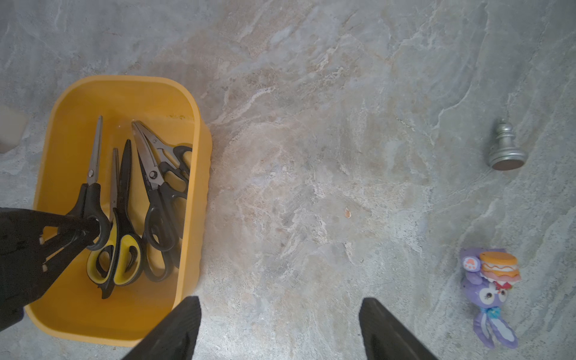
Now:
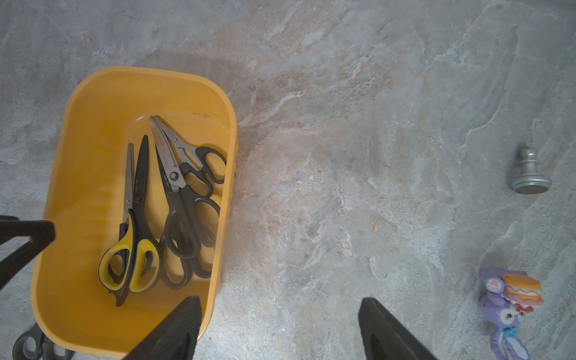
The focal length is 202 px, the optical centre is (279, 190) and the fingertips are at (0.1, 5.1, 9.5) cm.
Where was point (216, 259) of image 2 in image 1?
[183, 251]
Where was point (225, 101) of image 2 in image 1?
[190, 100]
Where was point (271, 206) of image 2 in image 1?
[246, 198]
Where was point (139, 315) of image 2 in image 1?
[124, 306]
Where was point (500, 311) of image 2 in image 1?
[480, 291]
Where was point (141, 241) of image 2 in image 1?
[124, 237]
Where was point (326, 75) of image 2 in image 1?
[295, 69]
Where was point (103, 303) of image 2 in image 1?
[90, 295]
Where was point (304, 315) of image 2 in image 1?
[282, 304]
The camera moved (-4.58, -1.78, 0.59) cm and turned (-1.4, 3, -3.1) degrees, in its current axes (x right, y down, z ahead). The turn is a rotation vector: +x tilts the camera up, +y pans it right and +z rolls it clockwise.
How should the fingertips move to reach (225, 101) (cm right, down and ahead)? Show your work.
In image 1: (190, 100)
Lens distortion: small
Corrected for the turn = (190, 100) rotated by (1.4, -3, 3.1) degrees = (181, 87)
Disparity in x = 181 − 225 = -44 px
Pixels from centre = 181 − 279 = -98 px
Depth = (focal length × move right − pixels from centre × move ahead) ÷ disparity = (202 × (-4.58) − (-98) × 0.59) ÷ (-44) = (-925.16 − (-57.82)) ÷ (-44) = -867.34 ÷ (-44) = 19.7 cm
Right of the camera ≈ -5.2 cm
Down from the camera ≈ -8.1 cm
Offset = (right, down, depth) − fingertips = (-5.2, -8.1, 19.7) − (0.1, 5.1, 9.5) = (-5.3, -13.2, 10.2) cm
Between the fingers? no
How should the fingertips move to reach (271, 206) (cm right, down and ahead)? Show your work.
In image 1: (246, 198)
Lens distortion: small
Corrected for the turn = (246, 198) rotated by (1.4, -3, 3.1) degrees = (235, 191)
Disparity in x = 235 − 271 = -36 px
Pixels from centre = 235 − 279 = -44 px
Depth = (focal length × move right − pixels from centre × move ahead) ÷ disparity = (202 × (-4.58) − (-44) × 0.59) ÷ (-36) = (-925.16 − (-25.96)) ÷ (-36) = -899.2 ÷ (-36) = 25.0 cm
Right of the camera ≈ -1.0 cm
Down from the camera ≈ 1.8 cm
Offset = (right, down, depth) − fingertips = (-1.0, 1.8, 25.0) − (0.1, 5.1, 9.5) = (-1.1, -3.3, 15.5) cm
Between the fingers? no
